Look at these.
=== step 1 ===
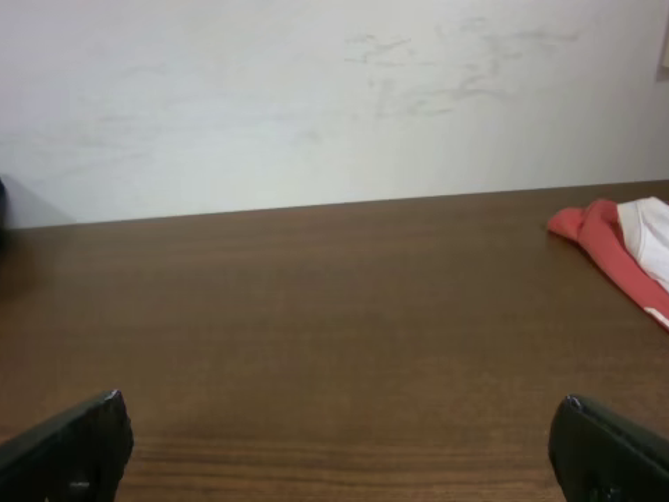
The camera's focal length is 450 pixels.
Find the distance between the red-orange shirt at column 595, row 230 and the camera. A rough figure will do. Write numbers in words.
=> four hundred forty-two millimetres
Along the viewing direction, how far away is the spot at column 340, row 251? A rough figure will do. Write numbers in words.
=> five hundred eleven millimetres
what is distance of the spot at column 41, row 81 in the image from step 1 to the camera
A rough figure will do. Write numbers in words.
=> five hundred eighty-eight millimetres
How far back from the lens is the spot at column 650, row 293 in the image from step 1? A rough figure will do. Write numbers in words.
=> three hundred sixty-nine millimetres
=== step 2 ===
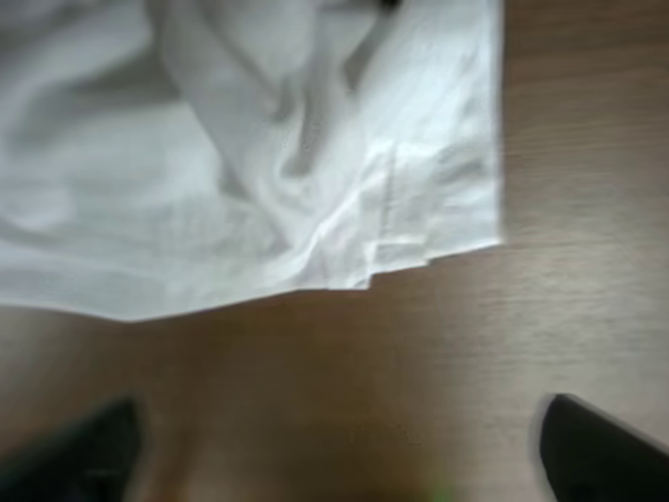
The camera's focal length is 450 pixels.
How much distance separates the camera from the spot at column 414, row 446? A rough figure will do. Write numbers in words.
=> two hundred seventy-one millimetres
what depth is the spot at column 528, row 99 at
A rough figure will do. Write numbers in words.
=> one hundred seventy-six millimetres
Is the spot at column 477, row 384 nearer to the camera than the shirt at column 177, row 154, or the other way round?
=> the shirt at column 177, row 154
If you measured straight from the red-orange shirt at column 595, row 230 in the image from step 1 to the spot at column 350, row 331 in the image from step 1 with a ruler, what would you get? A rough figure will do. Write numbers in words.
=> two hundred sixty-six millimetres
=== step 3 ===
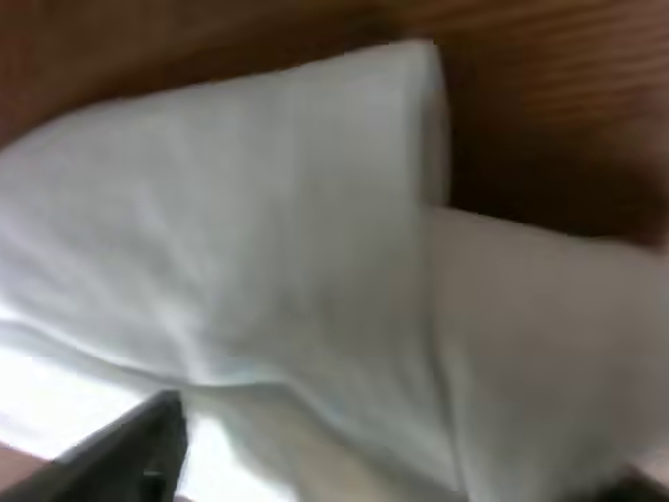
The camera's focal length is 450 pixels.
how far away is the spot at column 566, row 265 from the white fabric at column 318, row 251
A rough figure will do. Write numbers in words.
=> forty-seven millimetres
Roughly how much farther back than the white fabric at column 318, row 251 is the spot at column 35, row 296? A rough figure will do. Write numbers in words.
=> forty-four millimetres
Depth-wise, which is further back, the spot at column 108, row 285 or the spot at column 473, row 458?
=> the spot at column 108, row 285
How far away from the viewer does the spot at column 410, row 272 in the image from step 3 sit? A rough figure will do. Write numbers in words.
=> eighty-nine millimetres
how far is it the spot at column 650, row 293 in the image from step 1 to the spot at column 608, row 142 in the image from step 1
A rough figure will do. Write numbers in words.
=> two hundred sixty-nine millimetres
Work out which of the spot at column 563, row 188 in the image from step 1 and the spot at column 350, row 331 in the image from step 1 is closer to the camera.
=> the spot at column 350, row 331 in the image from step 1
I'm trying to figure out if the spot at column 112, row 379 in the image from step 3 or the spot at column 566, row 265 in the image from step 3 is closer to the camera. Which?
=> the spot at column 566, row 265 in the image from step 3
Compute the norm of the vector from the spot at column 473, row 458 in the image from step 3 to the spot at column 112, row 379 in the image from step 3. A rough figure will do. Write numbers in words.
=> one hundred six millimetres
